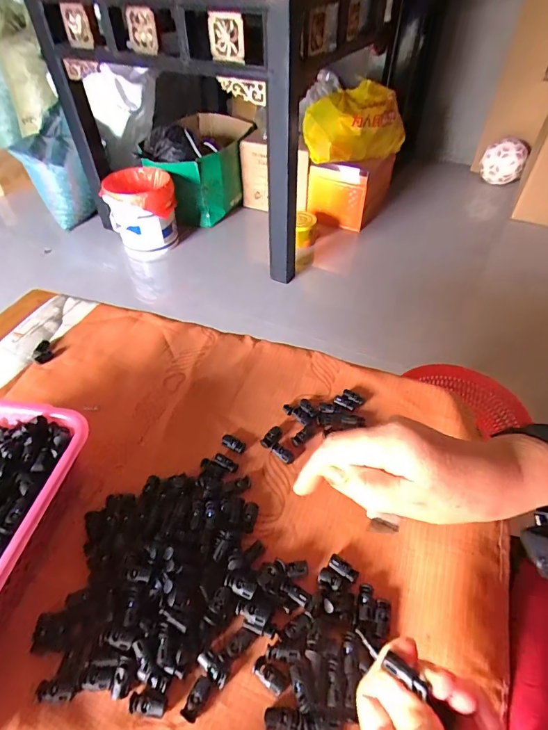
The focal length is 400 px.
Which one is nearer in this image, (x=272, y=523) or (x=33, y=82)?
(x=272, y=523)

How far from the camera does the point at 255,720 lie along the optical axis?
28.7cm

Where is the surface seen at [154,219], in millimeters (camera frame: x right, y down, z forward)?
(-450, -546, 1488)

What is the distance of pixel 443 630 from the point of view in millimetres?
310

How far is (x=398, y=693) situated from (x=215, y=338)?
17.16 inches

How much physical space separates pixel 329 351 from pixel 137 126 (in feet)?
4.885

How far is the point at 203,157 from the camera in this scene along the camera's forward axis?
1522mm

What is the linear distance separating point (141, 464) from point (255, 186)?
160.4 centimetres

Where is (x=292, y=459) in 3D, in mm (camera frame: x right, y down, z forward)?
(20, 103, 429)

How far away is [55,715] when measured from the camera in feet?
0.946

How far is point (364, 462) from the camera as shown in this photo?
0.859 feet

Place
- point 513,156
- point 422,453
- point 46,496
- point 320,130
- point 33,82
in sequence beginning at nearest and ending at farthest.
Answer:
point 422,453 → point 46,496 → point 320,130 → point 33,82 → point 513,156

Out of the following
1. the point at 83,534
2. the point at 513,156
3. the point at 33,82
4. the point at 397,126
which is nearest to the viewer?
the point at 83,534

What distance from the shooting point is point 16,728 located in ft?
0.933

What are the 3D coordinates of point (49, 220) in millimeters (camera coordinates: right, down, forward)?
(-1076, -692, 1905)

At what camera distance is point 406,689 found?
0.730 feet

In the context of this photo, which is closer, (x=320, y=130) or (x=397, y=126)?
(x=320, y=130)

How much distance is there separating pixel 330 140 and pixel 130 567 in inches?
62.76

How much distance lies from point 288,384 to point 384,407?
0.121m

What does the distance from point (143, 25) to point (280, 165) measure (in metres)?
0.502

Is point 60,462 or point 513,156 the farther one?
point 513,156

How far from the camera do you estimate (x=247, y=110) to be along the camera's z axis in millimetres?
1773

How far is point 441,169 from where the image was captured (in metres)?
2.228
